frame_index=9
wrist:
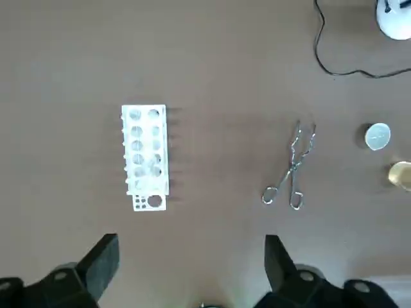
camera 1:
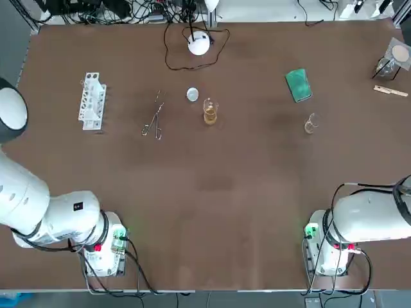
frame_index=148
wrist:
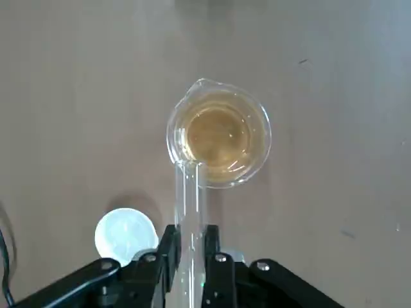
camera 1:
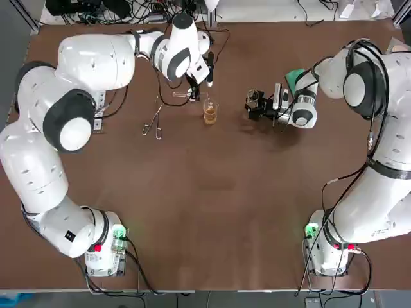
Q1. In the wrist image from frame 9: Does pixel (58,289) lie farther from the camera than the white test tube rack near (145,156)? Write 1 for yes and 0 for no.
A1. 0

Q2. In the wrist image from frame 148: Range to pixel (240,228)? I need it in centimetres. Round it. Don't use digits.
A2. twenty-nine centimetres

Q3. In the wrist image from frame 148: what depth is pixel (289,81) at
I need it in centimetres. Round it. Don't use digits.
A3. twenty-eight centimetres

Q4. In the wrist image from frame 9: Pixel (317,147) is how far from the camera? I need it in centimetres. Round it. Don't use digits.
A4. sixty-four centimetres

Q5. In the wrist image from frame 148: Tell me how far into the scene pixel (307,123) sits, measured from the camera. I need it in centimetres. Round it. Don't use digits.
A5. twenty-eight centimetres

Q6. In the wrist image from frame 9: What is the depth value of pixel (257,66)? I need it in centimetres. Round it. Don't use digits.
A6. fifty-eight centimetres

